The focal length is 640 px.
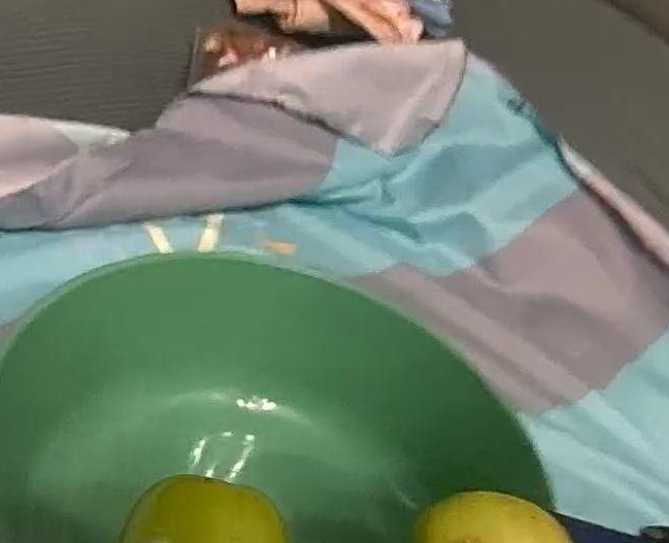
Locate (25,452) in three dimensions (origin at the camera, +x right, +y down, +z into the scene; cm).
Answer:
(-11.1, 6.3, 20.1)

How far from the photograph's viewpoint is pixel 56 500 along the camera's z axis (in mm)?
214

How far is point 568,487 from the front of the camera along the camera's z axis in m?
0.359

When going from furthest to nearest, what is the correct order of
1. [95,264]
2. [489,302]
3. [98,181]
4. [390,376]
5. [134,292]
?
[489,302] → [98,181] → [95,264] → [390,376] → [134,292]

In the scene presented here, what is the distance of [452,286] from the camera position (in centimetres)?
52.9

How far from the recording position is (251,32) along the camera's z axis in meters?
0.577

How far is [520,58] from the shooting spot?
27.89 inches

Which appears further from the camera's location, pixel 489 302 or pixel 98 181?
pixel 489 302

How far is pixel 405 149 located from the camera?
628mm

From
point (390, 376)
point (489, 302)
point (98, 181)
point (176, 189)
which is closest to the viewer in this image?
point (390, 376)

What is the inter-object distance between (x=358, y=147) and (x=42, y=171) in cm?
30.4

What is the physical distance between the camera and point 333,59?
56.6 centimetres

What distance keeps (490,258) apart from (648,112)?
0.995 ft

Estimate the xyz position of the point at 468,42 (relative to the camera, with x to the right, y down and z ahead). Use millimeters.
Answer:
(169, -279, 726)

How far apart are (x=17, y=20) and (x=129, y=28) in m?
0.102

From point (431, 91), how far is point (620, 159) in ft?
0.723

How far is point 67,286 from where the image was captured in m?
0.220

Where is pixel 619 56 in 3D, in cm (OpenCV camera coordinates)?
(35.9, -27.8, 70.5)

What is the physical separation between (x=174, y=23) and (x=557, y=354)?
1.447 ft

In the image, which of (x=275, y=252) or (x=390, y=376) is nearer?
(x=390, y=376)

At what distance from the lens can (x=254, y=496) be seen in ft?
0.361

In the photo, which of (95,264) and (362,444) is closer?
(362,444)

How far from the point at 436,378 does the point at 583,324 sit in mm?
341
